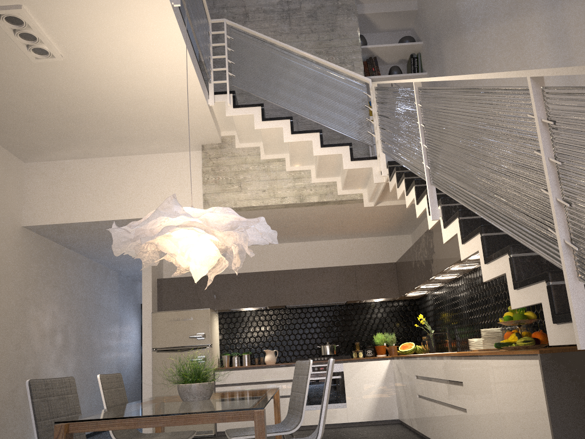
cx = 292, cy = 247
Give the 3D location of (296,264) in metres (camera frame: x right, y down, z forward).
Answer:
(0.07, 0.27, 7.89)

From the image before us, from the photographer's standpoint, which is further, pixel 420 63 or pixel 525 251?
pixel 420 63

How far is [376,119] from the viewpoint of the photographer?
4995 mm

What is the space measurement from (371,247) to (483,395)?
14.8ft

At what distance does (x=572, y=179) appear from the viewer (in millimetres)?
1642

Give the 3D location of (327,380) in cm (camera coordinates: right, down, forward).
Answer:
(19, 71, 269)

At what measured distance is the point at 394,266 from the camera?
24.6 ft

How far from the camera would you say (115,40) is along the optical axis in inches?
162

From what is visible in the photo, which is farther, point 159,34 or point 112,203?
point 112,203

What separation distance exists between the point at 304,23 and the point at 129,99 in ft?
8.81

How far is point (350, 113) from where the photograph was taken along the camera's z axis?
206 inches

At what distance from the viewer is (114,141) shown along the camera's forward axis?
590 centimetres

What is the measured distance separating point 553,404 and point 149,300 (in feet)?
18.6

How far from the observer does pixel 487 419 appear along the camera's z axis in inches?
137

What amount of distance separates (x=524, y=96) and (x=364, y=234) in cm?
582

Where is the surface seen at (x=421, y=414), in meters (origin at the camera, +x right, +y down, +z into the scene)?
(1.39, 1.80, 5.43)

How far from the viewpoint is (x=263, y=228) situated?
3.49 meters

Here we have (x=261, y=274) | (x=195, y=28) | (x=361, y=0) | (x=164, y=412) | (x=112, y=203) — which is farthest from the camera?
(x=261, y=274)

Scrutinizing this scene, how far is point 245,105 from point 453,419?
363 cm

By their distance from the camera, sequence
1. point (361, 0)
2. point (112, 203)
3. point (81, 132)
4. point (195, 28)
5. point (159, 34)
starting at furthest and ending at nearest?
1. point (361, 0)
2. point (112, 203)
3. point (81, 132)
4. point (195, 28)
5. point (159, 34)

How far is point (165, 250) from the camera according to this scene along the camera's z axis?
10.5 feet

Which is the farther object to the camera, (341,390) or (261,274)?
(261,274)

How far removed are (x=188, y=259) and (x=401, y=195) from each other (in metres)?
2.08
